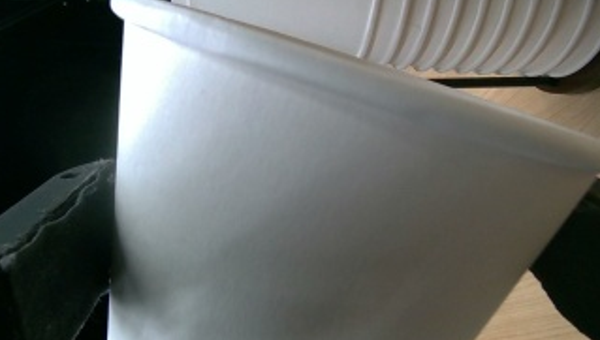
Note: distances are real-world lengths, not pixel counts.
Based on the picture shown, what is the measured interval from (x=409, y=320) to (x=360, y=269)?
0.013m

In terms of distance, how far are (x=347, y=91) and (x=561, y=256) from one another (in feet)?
0.196

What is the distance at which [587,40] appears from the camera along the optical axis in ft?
0.721

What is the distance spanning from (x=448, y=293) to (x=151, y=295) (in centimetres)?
5.0

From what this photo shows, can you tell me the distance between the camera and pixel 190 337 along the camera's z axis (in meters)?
0.071

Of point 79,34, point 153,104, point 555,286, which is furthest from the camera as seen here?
point 79,34

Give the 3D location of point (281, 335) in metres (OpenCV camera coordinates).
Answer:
(-0.003, 0.026, 0.065)

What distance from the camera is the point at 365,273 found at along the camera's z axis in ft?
0.191

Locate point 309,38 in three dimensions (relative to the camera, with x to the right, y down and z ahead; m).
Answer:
(0.005, -0.073, 0.225)

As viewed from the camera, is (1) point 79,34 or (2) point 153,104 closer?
(2) point 153,104

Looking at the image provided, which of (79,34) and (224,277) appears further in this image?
(79,34)

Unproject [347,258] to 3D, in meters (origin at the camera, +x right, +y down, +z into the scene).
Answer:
(0.006, 0.012, 0.057)

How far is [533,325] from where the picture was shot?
0.289 meters

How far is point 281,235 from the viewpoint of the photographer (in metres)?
0.057

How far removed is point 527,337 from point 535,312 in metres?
0.020

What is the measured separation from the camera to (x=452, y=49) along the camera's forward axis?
224 mm

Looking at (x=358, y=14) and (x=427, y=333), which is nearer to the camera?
(x=427, y=333)

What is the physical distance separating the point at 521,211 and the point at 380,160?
0.076 ft

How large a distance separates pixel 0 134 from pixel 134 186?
177.9 cm

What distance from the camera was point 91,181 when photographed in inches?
2.99

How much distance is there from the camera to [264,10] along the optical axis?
214mm

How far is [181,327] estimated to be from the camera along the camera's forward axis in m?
0.071

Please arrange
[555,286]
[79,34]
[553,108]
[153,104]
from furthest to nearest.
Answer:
[79,34]
[553,108]
[555,286]
[153,104]
